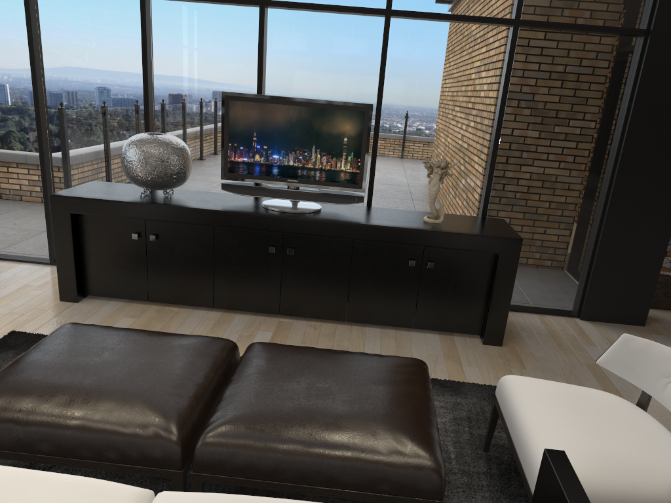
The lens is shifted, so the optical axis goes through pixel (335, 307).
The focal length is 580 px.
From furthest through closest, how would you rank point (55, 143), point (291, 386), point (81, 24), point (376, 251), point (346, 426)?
point (55, 143) > point (81, 24) > point (376, 251) > point (291, 386) > point (346, 426)

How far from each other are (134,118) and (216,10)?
98cm

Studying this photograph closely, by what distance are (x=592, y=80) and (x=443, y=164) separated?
1.26 m

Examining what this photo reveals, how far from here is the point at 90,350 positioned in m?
2.28

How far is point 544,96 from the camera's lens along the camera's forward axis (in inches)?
159

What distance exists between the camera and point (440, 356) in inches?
143

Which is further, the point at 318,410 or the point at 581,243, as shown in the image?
the point at 581,243

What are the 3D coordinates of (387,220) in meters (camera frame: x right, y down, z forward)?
(0.34, -0.57, 3.81)

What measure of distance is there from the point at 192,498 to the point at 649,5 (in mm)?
4150

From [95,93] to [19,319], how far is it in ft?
5.82

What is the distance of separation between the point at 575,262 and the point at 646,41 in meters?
1.55

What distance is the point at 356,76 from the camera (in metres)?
4.09

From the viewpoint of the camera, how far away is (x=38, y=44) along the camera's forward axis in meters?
4.19

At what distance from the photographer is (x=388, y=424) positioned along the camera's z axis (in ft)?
6.42

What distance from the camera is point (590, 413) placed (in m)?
2.18

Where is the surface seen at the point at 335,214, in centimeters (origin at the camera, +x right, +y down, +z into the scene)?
(0, -62, 385)

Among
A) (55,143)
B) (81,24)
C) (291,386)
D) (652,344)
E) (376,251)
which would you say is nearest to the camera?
(291,386)

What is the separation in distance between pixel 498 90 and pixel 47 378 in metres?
3.43

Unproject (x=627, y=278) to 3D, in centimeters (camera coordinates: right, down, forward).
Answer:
(219, -21, 433)

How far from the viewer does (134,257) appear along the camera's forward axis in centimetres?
394

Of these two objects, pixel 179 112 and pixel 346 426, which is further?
pixel 179 112

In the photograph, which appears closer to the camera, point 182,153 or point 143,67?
point 182,153

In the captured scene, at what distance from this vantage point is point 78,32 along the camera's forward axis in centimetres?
413
